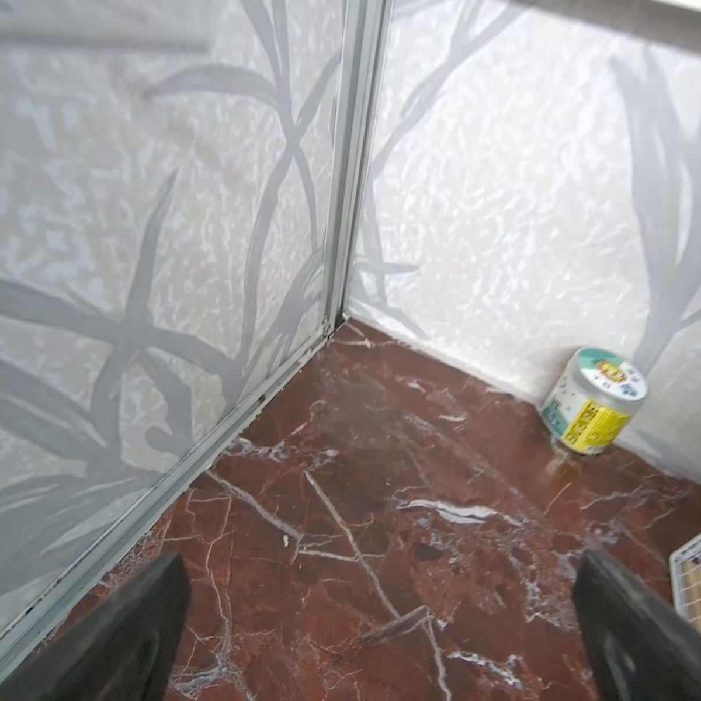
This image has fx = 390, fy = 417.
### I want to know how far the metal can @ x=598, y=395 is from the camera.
41.5 centimeters

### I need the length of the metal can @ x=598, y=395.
11.3 centimeters

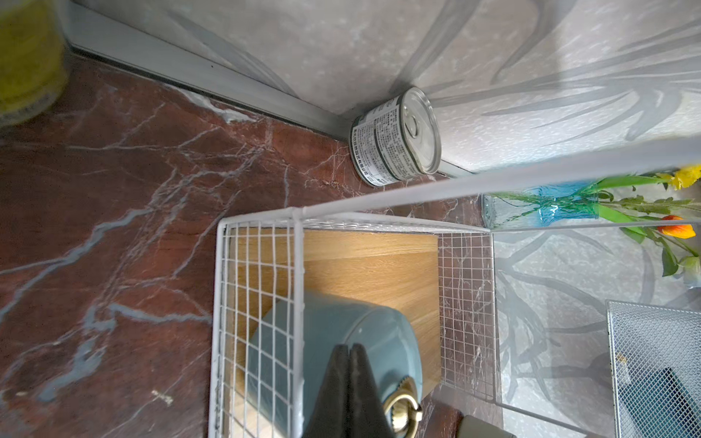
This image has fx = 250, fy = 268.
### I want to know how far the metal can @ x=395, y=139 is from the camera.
20.9 centimeters

